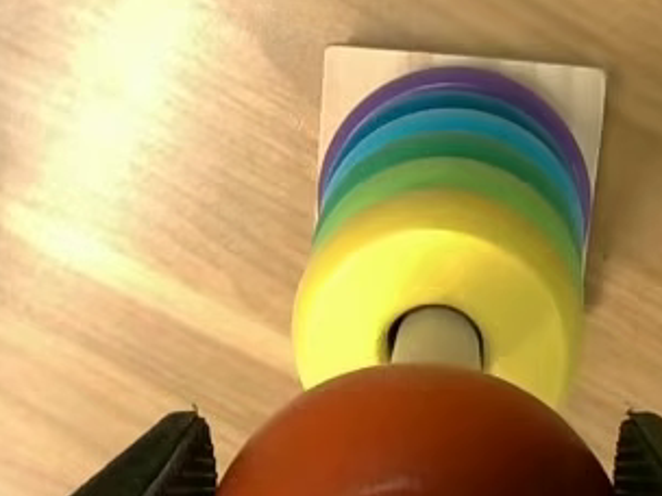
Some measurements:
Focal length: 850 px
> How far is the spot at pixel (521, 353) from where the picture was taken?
15.1 cm
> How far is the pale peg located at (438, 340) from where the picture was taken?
13.9 cm
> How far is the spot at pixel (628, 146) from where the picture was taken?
25.9 cm
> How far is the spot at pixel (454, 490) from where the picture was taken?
7.8 cm
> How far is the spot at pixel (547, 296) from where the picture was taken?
14.8 cm
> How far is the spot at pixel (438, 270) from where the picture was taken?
14.7 cm
